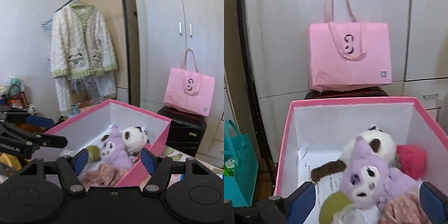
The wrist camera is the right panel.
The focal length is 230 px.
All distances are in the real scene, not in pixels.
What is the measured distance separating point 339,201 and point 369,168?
0.059m

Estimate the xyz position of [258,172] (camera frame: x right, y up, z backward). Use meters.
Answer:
(-0.414, -0.308, -1.161)

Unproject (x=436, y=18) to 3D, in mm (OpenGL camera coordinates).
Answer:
(468, 462, -997)

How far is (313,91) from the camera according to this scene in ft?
3.443

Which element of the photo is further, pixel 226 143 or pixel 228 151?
pixel 226 143

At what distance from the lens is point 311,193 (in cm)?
13.6

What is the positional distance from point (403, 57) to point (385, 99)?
30.27 inches

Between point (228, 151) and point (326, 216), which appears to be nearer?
point (326, 216)

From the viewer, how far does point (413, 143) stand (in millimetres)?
378

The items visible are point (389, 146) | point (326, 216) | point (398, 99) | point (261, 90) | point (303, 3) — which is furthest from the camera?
point (261, 90)

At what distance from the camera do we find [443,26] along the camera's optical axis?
1024mm

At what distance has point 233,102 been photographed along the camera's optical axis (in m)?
1.136

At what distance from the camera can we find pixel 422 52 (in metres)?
1.073

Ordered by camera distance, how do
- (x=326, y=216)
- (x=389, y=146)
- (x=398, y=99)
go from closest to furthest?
(x=326, y=216) < (x=389, y=146) < (x=398, y=99)

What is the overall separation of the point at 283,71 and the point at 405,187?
0.814m

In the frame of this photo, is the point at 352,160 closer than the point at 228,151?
Yes

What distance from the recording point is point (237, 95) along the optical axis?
116.8 centimetres

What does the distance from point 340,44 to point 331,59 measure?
0.074 meters

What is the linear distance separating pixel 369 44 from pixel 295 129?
0.626 meters

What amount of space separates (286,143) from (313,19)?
74.6cm

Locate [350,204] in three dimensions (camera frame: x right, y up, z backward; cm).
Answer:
(1.5, -11.0, -26.4)

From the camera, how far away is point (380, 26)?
2.921 feet

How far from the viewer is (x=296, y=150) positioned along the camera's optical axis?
1.254ft
